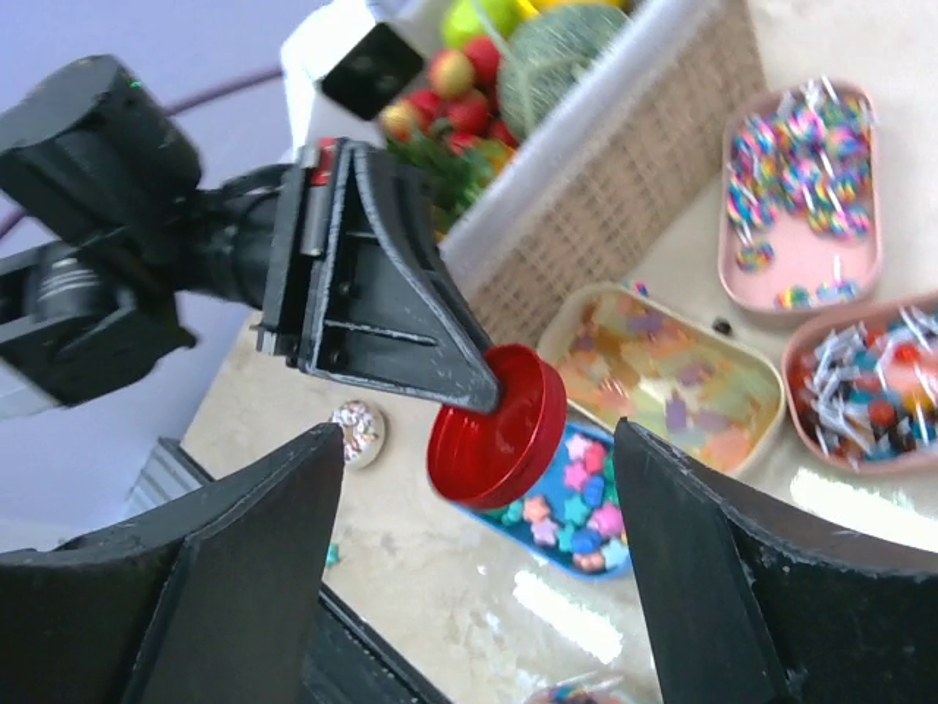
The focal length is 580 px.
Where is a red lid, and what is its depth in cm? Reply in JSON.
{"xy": [487, 461], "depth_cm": 22.5}
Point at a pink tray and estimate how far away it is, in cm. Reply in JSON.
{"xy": [806, 255], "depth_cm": 43.1}
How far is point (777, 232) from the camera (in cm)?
44.9
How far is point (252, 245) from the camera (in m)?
0.262
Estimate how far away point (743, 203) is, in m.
0.446
